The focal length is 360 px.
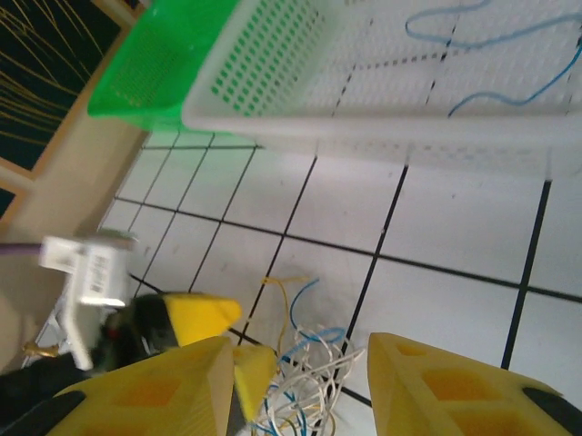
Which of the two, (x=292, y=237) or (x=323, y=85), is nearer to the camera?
(x=292, y=237)

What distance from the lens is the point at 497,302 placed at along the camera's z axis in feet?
0.717

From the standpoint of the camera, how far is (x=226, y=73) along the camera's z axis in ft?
1.197

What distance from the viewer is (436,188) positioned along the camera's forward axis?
10.78 inches

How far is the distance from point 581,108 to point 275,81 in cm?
27.8

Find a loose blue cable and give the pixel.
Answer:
[492, 43]

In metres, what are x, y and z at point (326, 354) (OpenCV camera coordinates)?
(0.027, 0.100, 0.269)

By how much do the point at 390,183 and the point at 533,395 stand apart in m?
0.251

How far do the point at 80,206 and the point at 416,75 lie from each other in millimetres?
603

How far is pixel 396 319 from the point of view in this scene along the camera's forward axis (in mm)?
250

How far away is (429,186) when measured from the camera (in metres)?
0.278

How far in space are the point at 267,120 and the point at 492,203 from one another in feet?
0.544

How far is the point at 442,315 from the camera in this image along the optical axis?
234mm

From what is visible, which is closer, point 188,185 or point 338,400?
point 338,400

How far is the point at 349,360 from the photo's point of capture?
0.257 m

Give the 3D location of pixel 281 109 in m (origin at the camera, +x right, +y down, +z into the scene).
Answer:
(-0.010, -0.126, 0.404)

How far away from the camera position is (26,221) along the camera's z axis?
59.4 cm
